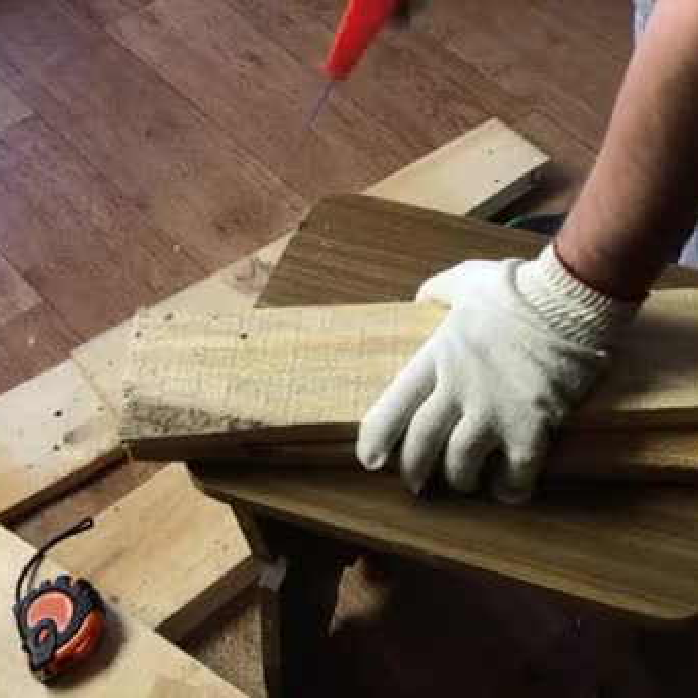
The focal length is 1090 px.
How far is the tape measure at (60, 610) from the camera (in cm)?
91.3
